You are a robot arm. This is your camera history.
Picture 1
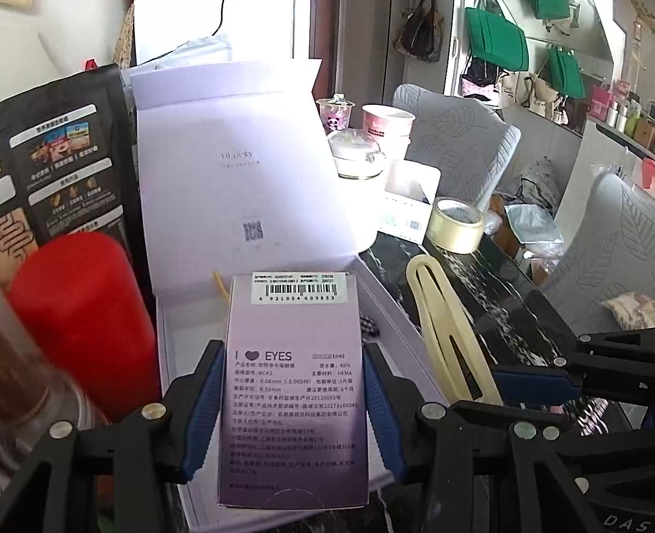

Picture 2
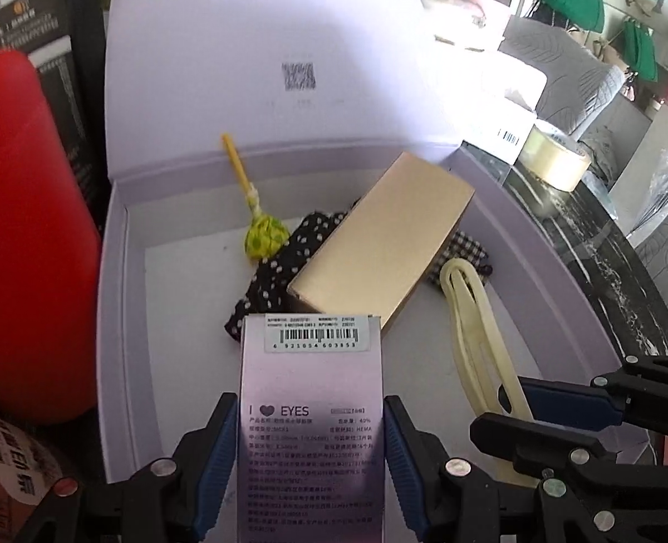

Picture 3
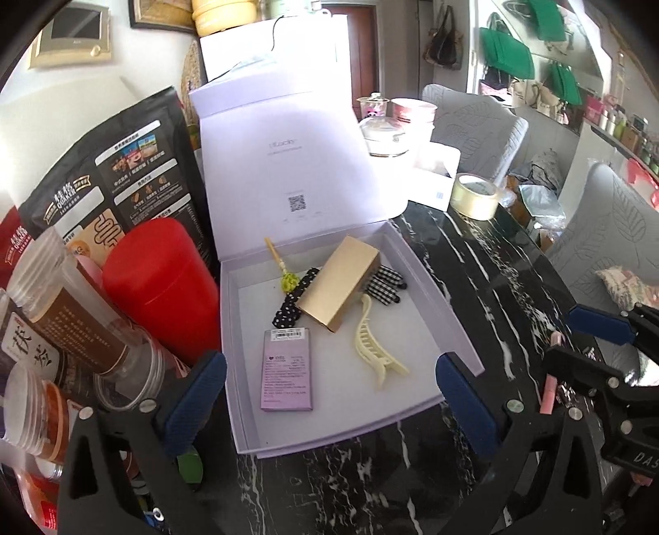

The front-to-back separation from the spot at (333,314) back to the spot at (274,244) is 4.6 centimeters.
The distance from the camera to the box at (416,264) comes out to 27.5 centimeters.
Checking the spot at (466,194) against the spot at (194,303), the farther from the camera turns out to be the spot at (466,194).
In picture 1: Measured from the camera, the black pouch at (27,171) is 17.2 centimeters away.
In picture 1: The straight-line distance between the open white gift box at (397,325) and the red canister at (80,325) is 27.1 centimeters.
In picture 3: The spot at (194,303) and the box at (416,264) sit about 23.8 centimeters from each other.
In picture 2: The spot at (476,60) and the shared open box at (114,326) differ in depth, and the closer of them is the shared open box at (114,326).
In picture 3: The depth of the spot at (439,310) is 24.6 centimeters.
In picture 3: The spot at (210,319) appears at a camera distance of 23.9 centimeters.
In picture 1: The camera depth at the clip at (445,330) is 13.5 centimeters.
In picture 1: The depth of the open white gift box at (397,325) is 31.1 centimeters.
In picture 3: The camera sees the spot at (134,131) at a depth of 17.9 centimeters.
